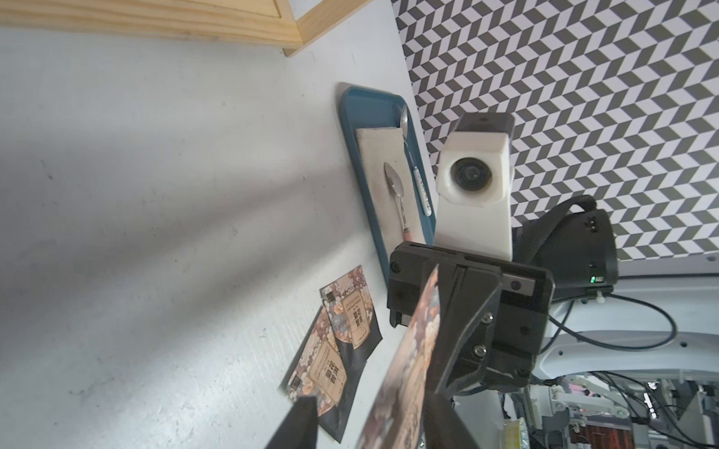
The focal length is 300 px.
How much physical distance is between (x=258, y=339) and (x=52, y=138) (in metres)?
0.164

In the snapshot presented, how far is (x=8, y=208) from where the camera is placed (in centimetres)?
13.0

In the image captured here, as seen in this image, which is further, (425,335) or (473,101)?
(473,101)

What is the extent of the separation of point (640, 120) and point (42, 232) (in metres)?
0.752

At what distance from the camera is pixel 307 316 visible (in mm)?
274

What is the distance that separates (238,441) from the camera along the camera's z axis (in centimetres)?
19.9

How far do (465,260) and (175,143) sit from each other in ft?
0.656

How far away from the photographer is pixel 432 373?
139 mm

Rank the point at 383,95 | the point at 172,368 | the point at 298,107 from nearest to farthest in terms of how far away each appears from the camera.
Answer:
1. the point at 172,368
2. the point at 298,107
3. the point at 383,95

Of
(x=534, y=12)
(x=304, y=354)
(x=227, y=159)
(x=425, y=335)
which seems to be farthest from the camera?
(x=534, y=12)

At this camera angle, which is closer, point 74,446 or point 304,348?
point 74,446

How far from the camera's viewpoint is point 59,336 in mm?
136

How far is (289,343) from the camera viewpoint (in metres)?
0.251

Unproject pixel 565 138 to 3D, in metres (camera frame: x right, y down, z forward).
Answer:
(0.388, -0.152, 0.574)

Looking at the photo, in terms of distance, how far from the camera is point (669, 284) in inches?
10.13

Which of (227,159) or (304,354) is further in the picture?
(304,354)

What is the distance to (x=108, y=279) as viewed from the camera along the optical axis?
0.509 ft

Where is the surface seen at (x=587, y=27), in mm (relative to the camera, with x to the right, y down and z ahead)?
(380, -310, 513)

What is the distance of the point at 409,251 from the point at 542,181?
21.19 inches

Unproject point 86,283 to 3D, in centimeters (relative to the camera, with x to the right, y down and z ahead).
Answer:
(-13.7, 2.8, 14.7)

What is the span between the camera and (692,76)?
47.6cm

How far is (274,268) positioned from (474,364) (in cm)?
16.3

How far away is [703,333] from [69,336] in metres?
0.473
